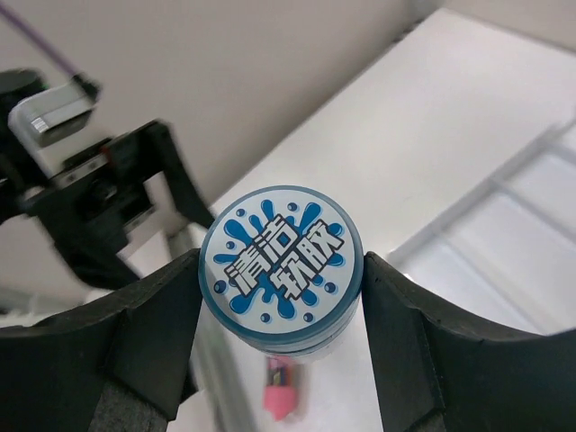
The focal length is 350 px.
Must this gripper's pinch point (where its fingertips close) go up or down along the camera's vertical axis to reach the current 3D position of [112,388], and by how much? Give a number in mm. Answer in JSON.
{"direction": "down", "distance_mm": 18}

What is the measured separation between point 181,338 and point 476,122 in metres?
0.564

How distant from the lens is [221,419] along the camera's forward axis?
0.542 m

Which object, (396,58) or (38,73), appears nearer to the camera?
(38,73)

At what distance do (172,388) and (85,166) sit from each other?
0.240 m

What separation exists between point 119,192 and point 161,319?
0.259 m

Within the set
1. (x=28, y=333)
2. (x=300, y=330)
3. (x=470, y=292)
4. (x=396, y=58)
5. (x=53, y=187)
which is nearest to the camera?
(x=28, y=333)

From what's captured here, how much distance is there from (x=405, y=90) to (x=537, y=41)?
21.1 cm

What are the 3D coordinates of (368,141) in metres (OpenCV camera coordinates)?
(0.132, -0.130, 0.643)

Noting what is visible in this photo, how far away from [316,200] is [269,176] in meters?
0.601

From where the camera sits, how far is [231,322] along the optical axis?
4.85 inches

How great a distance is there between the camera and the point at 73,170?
0.918 ft

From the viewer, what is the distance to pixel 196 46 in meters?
0.619

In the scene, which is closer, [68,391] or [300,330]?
[68,391]

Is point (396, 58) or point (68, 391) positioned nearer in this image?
point (68, 391)

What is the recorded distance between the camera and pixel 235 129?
2.457ft

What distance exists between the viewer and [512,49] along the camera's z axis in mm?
572

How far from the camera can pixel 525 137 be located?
0.495 meters

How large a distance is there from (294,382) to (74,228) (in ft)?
1.150

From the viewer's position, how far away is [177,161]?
332 mm

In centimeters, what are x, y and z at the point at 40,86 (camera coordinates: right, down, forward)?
(-21.8, -10.8, 29.7)

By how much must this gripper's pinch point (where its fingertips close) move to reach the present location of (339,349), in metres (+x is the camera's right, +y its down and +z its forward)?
(0.067, 0.171, 0.342)

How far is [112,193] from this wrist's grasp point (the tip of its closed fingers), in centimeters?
23.4

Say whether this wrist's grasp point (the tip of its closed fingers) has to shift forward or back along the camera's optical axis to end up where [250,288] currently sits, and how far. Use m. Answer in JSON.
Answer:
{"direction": "back", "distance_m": 0.021}

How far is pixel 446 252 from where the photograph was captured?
0.476 metres

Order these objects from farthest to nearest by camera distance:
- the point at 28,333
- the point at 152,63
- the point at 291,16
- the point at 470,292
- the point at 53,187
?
the point at 291,16 → the point at 152,63 → the point at 470,292 → the point at 53,187 → the point at 28,333

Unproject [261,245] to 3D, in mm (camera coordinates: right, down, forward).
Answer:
(-13, 12, 136)
